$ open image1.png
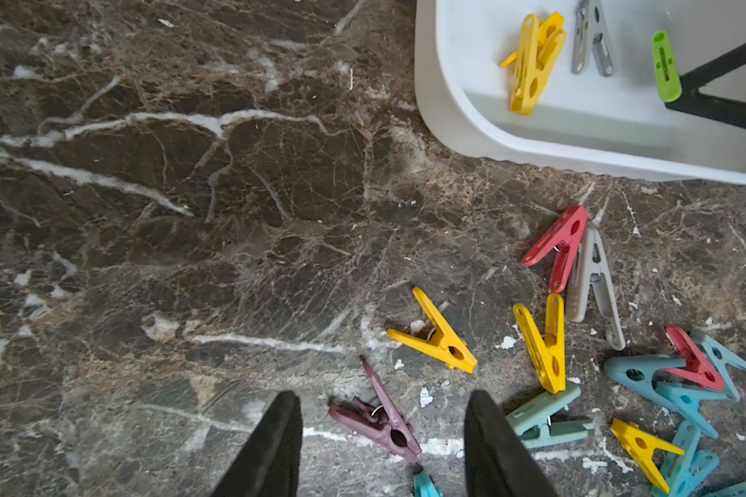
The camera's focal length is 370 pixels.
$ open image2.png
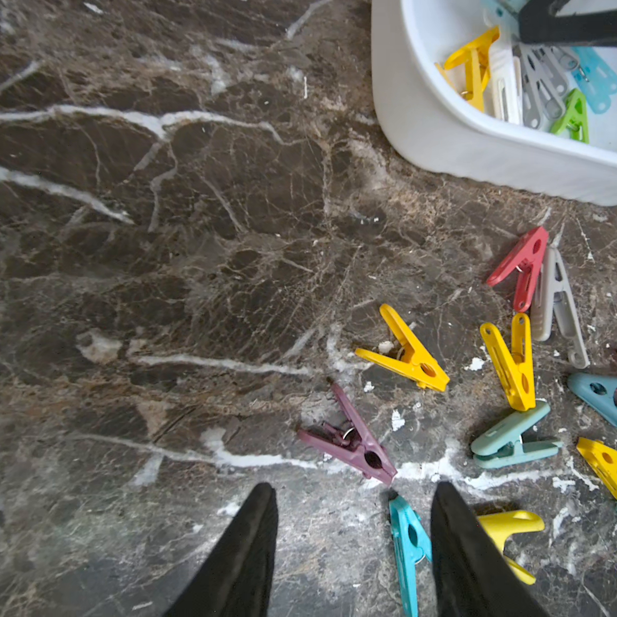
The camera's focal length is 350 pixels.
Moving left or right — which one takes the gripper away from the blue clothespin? left
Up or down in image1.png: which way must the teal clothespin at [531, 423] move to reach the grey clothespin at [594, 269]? up
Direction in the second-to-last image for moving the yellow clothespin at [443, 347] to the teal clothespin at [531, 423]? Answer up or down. down
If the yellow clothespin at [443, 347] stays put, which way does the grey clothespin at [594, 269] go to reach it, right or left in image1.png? left
